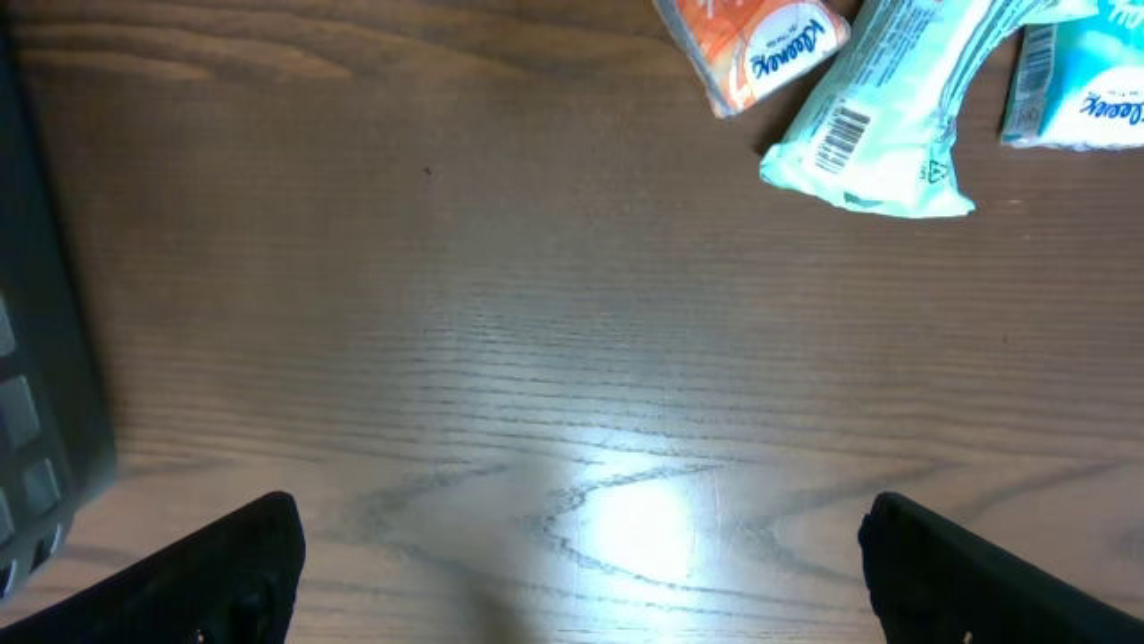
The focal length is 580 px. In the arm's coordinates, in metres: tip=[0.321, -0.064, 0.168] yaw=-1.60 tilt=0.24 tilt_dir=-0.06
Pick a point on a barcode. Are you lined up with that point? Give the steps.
Barcode: pixel (848, 122)
Going straight down, the gripper lands at: (572, 313)
Gap right in the picture ≈ 0.103 m
Gap up in the picture ≈ 0.082 m
Picture right, in the arm's axes = (cos(yaw), sin(yaw)) = (cos(-1.60), sin(-1.60)) = (-0.029, -1.000)
Picture up, in the arm's axes = (-sin(yaw), cos(yaw)) = (1.000, -0.029)
Move = gap right × picture right + gap up × picture up = 0.103 × (-0.029, -1.000) + 0.082 × (1.000, -0.029) = (0.079, -0.105) m
New position = tip + move = (0.321, -0.064) + (0.079, -0.105) = (0.400, -0.169) m
Length of the move = √(0.079² + (-0.105)²) = 0.131 m
Lined up (within 0.02 m)? 0.131 ≥ 0.02, so no
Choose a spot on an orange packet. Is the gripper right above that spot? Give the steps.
Orange packet: pixel (753, 42)
Going straight down, the gripper lands at: (572, 313)
Gap right in the picture ≈ 0.064 m
Gap up in the picture ≈ 0.109 m
Picture right, in the arm's axes = (cos(yaw), sin(yaw)) = (cos(-1.60), sin(-1.60)) = (-0.029, -1.000)
Picture up, in the arm's axes = (-sin(yaw), cos(yaw)) = (1.000, -0.029)
Move = gap right × picture right + gap up × picture up = 0.064 × (-0.029, -1.000) + 0.109 × (1.000, -0.029) = (0.107, -0.067) m
New position = tip + move = (0.321, -0.064) + (0.107, -0.067) = (0.428, -0.131) m
Length of the move = √(0.107² + (-0.067)²) = 0.126 m
Lined up (within 0.02 m)? 0.126 ≥ 0.02, so no
